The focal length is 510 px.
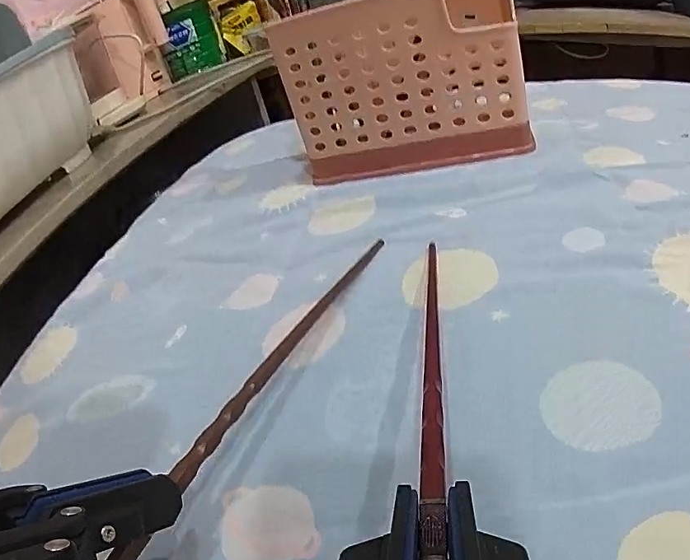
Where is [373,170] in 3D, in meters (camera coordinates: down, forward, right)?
(-0.090, 0.413, 0.021)

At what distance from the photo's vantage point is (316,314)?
27.5cm

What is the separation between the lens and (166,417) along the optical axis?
0.255 metres

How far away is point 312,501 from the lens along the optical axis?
18.5 centimetres

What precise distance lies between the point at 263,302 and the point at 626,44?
812mm

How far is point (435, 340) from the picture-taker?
21.5 cm

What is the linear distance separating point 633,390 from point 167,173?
836 mm

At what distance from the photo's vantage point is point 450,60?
347 millimetres

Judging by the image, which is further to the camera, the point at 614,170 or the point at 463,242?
the point at 614,170

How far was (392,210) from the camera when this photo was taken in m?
0.349

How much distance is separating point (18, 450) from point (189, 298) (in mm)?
162

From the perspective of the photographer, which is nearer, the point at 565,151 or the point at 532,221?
the point at 532,221

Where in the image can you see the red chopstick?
(433, 367)

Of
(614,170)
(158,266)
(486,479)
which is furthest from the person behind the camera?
(158,266)

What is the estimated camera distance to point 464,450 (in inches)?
7.16

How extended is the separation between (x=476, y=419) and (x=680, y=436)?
0.267 feet

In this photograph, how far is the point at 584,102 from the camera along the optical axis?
17.65 inches

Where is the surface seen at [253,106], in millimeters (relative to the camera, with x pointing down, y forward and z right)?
(-332, 927, -180)
